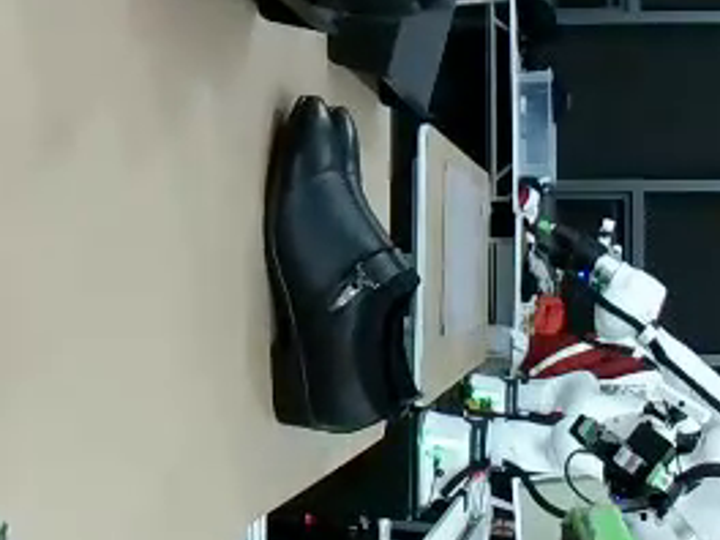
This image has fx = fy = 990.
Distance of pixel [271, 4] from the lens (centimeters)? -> Roughly 75.8 cm from the viewpoint.
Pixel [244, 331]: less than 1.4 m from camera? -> yes
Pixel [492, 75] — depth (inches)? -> Depth: 189.1 in.
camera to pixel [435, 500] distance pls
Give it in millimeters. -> Maybe 2192 mm.
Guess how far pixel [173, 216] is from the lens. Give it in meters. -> 0.598 m, roughly.
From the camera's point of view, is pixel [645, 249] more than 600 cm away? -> no
